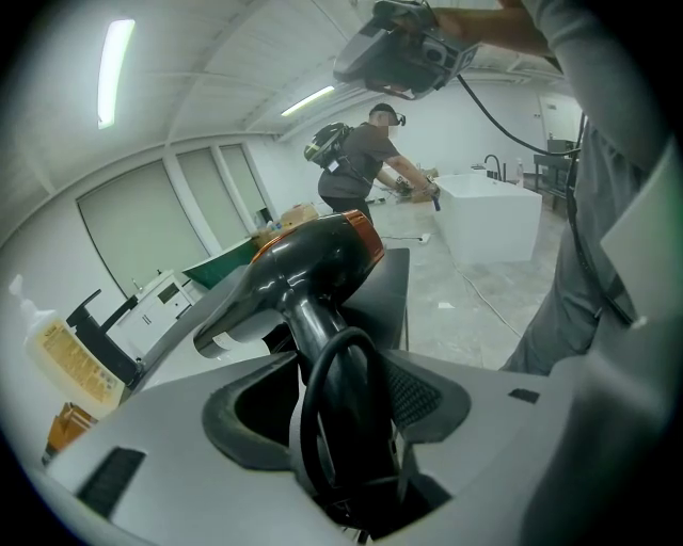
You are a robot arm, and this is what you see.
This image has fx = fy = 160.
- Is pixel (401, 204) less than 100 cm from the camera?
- no
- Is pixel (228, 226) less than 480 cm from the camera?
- yes
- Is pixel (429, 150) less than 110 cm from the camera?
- no
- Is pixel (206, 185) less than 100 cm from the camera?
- no
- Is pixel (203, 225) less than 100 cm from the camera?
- no
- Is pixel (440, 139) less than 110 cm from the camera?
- no
